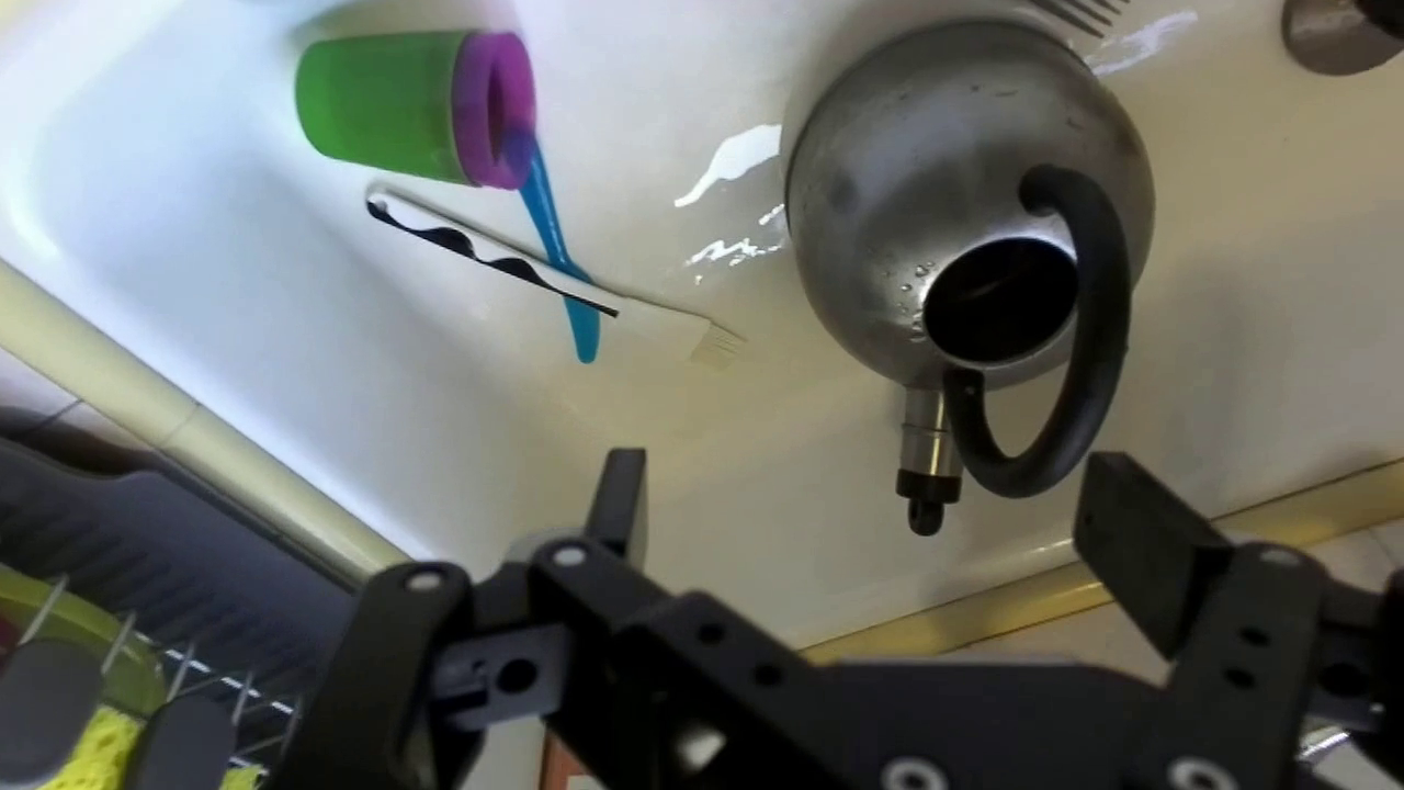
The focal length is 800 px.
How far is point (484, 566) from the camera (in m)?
0.497
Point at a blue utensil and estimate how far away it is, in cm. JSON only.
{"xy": [551, 230], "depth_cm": 49.5}
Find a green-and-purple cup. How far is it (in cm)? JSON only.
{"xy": [385, 105], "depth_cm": 38.6}
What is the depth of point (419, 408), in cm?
48.9
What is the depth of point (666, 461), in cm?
62.2
